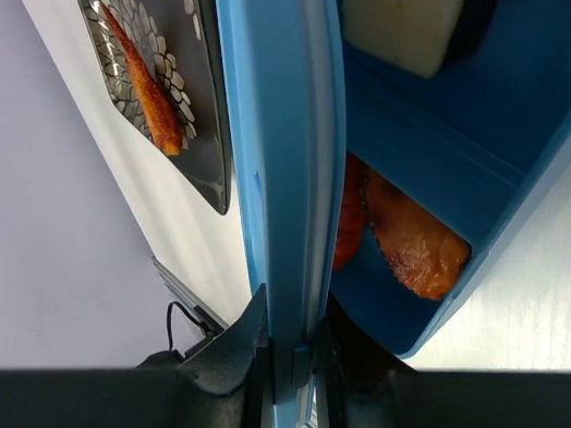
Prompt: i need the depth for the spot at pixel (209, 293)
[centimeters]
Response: The spot at pixel (209, 293) sits about 63.3 cm away.

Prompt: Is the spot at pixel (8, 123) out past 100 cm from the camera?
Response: No

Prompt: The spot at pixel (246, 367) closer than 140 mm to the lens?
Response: Yes

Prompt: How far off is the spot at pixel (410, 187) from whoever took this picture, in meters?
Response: Roughly 0.140 m from the viewpoint.

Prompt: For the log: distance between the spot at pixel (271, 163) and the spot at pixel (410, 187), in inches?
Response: The distance is about 3.5 in.

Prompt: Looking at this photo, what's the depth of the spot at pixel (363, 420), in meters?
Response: It's about 0.048 m away.

